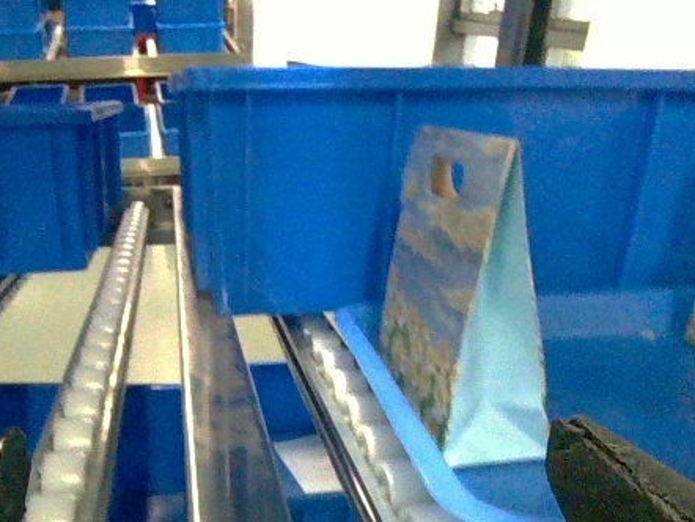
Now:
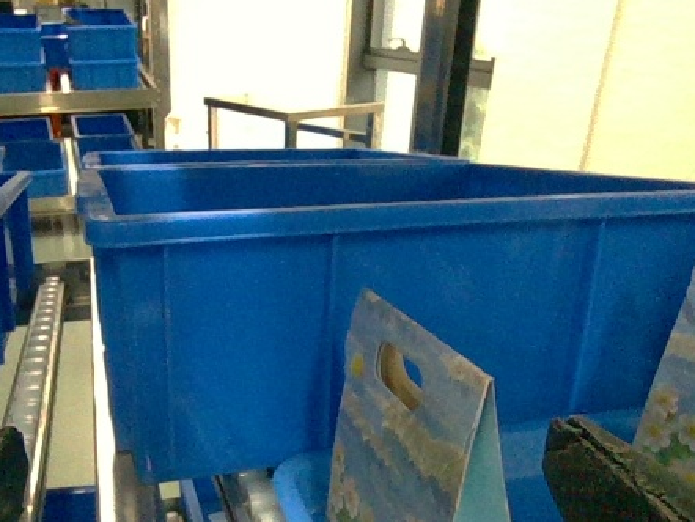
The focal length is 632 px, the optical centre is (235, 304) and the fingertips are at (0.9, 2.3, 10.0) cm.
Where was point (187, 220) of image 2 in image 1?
[270, 71]
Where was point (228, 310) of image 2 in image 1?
[301, 158]
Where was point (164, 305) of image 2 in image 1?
[245, 148]
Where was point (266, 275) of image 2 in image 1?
[336, 128]
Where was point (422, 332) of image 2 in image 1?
[466, 135]
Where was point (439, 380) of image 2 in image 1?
[477, 163]
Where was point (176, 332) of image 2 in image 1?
[255, 176]
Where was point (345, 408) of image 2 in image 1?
[399, 234]
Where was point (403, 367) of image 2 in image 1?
[450, 176]
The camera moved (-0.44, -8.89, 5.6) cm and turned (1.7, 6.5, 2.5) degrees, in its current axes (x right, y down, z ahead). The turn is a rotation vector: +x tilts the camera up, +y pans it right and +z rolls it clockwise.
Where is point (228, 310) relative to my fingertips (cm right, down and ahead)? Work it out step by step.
Match in image 1: (301, 158)
Lens distortion: small
With the camera's turn undone = (301, 158) rotated by (-1.7, -6.5, -2.5) degrees = (223, 177)
Shift in y = 177 − 310 = -133 px
Pixels from centre = 177 − 304 = -127 px
Depth = (focal length × move down − pixels from centre × move ahead) / shift = (632 × (-8.89) − (-127) × 5.6) / (-133) = (-5618.48 − (-711.2)) / (-133) = -4907.28 / (-133) = 36.9 cm
Right of the camera = (x − centre x) × depth / focal length = (228 − 235) × 36.9 / 632 = -0.4 cm
Down from the camera = (y − centre y) × depth / focal length = (310 − 304) × 36.9 / 632 = 0.4 cm
Offset = (right, down, depth) − fingertips = (-0.4, 0.4, 36.9) − (0.9, 2.3, 10.0) = (-1.3, -1.9, 26.9) cm
Would closing now pinch that exact spot? no
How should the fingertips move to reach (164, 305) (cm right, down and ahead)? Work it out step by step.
Match in image 1: (245, 148)
Lens distortion: small
With the camera's turn undone = (245, 148) rotated by (-1.7, -6.5, -2.5) degrees = (167, 168)
Shift in y = 168 − 305 = -137 px
Pixels from centre = 168 − 304 = -136 px
Depth = (focal length × move down − pixels from centre × move ahead) / shift = (632 × (-8.89) − (-136) × 5.6) / (-137) = (-5618.48 − (-761.6)) / (-137) = -4856.88 / (-137) = 35.5 cm
Right of the camera = (x − centre x) × depth / focal length = (164 − 235) × 35.5 / 632 = -4.0 cm
Down from the camera = (y − centre y) × depth / focal length = (305 − 304) × 35.5 / 632 = 0.1 cm
Offset = (right, down, depth) − fingertips = (-4.0, 0.1, 35.5) − (0.9, 2.3, 10.0) = (-4.9, -2.2, 25.5) cm
Would closing now pinch that exact spot? no
